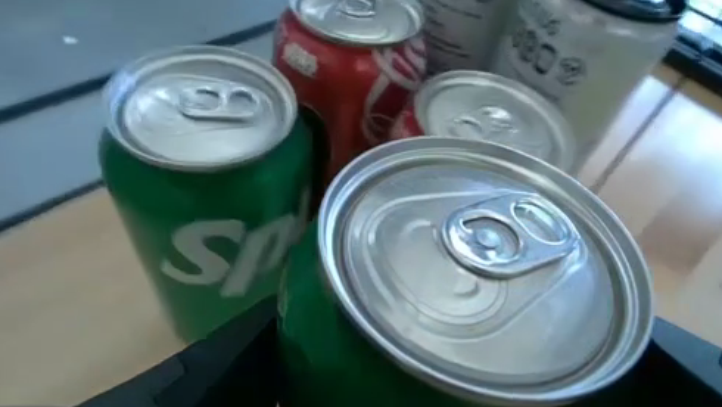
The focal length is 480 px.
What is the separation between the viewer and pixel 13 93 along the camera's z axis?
5.083 feet

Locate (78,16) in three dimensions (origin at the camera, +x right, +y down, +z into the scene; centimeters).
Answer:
(-106.7, -70.3, 186.7)

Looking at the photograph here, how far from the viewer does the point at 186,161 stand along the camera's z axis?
0.431 feet

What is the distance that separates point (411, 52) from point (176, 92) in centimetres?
9.2

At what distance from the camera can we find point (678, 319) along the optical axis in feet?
1.068

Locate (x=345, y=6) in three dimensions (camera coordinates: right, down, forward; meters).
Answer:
(-0.006, -0.078, 0.194)

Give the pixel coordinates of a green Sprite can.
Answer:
[202, 183]

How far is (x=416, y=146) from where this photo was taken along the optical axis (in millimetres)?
91

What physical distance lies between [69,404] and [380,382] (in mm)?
195

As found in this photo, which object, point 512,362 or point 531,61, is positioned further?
point 531,61

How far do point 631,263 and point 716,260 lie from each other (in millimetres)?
377

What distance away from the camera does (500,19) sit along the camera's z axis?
20.8cm

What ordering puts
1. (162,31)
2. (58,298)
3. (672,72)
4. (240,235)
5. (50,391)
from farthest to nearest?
(162,31), (672,72), (58,298), (50,391), (240,235)

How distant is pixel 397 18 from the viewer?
7.68 inches

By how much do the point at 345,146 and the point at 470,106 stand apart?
58 mm

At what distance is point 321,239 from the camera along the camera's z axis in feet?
0.242

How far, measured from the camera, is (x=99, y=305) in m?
0.231

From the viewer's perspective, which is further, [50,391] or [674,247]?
[674,247]
